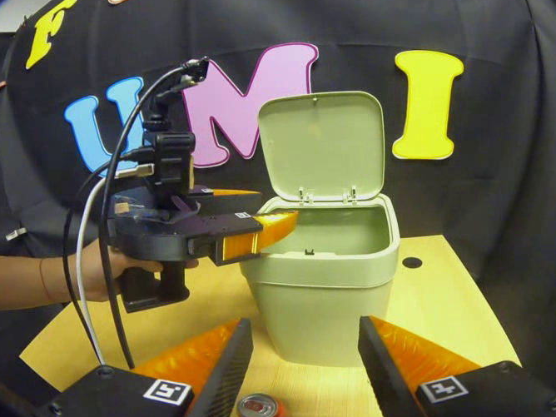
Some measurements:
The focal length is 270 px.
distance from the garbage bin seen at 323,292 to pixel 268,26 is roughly 57.4 cm
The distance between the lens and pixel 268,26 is 44.9 cm.
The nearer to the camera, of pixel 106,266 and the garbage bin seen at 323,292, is pixel 106,266.
